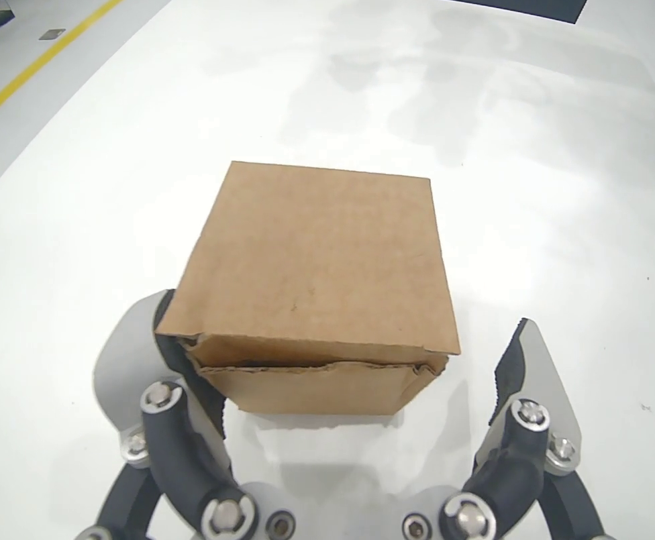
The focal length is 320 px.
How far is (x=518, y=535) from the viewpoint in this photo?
0.396 ft

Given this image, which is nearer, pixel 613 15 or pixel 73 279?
pixel 73 279

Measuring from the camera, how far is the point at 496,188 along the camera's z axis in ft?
0.79

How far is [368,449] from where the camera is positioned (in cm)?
14.5

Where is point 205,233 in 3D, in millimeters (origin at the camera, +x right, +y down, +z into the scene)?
(-39, -12, 107)

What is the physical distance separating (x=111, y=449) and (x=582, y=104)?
1.527 feet

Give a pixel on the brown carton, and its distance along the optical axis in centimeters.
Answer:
(312, 275), 9.7 centimeters

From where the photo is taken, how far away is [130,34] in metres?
1.83

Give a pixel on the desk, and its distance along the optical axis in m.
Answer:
(533, 147), 0.269 m

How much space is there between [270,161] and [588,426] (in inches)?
10.55

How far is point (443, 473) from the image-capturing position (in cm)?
13.8

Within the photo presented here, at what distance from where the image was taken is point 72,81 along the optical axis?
1580 millimetres

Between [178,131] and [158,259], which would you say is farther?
[178,131]

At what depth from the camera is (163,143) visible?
0.27 meters

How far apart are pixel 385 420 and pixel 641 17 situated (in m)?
4.06

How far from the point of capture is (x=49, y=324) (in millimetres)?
187

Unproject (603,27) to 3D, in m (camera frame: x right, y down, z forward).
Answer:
(2.018, -1.803, 2.210)

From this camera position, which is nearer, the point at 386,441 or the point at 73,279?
the point at 386,441

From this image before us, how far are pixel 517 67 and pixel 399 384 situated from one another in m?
0.39
